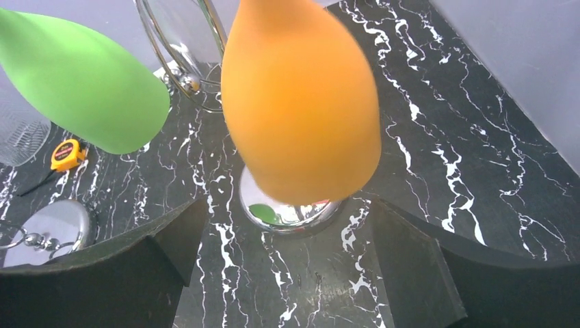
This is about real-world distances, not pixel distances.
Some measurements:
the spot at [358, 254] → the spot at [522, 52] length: 289 millimetres
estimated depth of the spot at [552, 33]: 281 millimetres
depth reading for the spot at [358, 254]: 328 millimetres
